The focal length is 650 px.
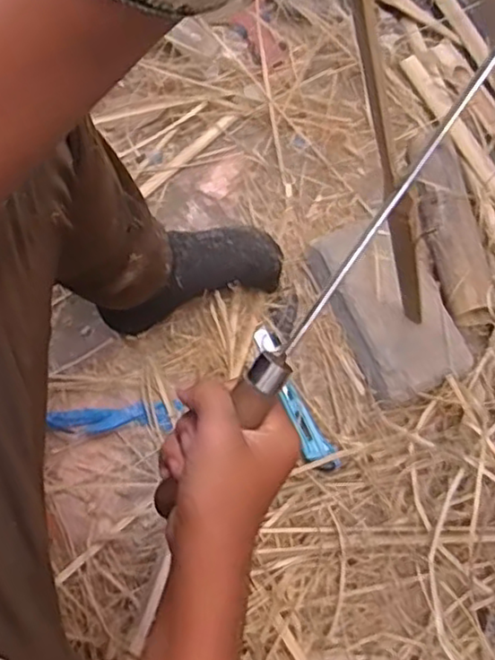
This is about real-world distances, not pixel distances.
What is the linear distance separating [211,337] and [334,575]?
0.932 ft

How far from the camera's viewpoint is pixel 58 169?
356mm

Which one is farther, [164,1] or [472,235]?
[472,235]

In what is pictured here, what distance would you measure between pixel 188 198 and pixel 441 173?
0.314 meters

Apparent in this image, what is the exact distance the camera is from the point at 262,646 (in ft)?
2.041

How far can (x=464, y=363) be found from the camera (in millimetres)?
720

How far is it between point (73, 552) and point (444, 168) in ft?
2.011

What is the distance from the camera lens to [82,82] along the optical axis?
213mm

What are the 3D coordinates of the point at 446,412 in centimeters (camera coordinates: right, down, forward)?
(22.3, 9.3, 73.7)

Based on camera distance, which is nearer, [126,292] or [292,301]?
[126,292]

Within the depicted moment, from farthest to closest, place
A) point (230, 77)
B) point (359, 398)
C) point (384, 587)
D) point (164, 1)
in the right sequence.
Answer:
point (230, 77) > point (359, 398) > point (384, 587) > point (164, 1)

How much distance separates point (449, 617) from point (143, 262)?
18.39 inches

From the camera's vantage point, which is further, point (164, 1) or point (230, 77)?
point (230, 77)

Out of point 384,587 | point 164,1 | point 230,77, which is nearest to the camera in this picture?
point 164,1

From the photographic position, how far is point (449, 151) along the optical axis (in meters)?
0.809

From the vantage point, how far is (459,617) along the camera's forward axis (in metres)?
0.665

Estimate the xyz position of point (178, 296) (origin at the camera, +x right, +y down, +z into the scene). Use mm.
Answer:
(-79, -38, 728)

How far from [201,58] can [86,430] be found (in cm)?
50.0

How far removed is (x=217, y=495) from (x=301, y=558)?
335 mm

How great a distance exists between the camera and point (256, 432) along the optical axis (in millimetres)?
391

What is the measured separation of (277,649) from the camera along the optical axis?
64.2 cm

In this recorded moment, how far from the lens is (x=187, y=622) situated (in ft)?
1.132

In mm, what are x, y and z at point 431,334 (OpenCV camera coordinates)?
(202, 5, 721)
